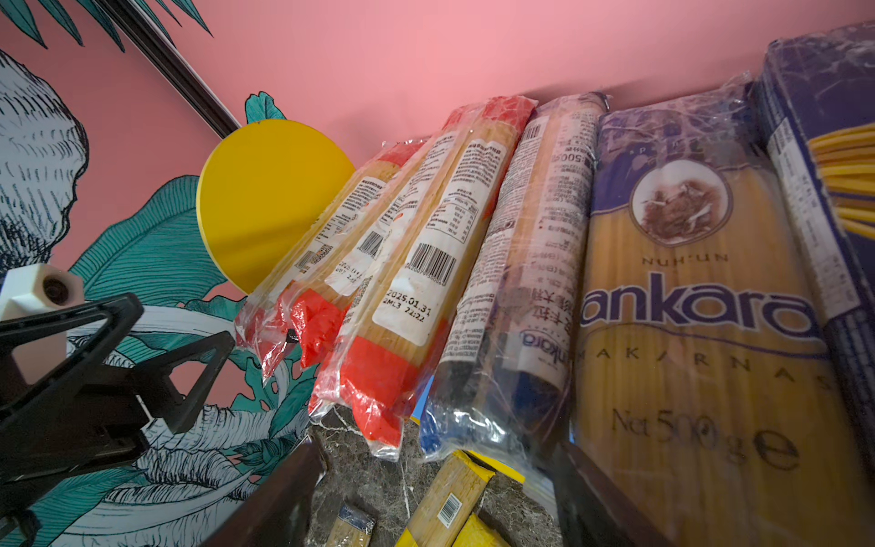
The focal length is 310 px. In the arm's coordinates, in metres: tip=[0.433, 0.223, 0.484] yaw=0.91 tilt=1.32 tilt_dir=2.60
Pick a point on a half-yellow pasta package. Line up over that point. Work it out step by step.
Half-yellow pasta package: pixel (712, 426)
Going straight down, the gripper lands at: (467, 483)
Offset right in the image ≈ 0.080 m
Offset up in the image ≈ 0.005 m
Image right, in the arm's axes = (cos(yaw), sin(yaw)) = (cos(0.91), sin(0.91)) = (0.614, 0.790)
Image up, in the arm's axes = (-sin(yaw), cos(yaw)) = (-0.790, 0.614)
Move = offset right · image right + offset up · image up = 0.080 · (0.614, 0.790) + 0.005 · (-0.790, 0.614) = (0.045, 0.066) m
New position = tip + move = (0.433, 0.223) + (0.045, 0.066) = (0.478, 0.289) m
Distance to move = √(0.045² + 0.066²) = 0.080 m
Lined up before the move (within 0.02 m)? 0.080 ≥ 0.02, so no
